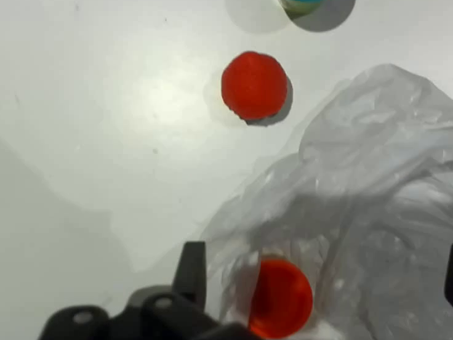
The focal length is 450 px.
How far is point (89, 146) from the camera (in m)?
0.34
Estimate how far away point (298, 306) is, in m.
0.29
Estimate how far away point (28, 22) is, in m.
0.33
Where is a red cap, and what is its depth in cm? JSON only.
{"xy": [280, 309], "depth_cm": 29.0}
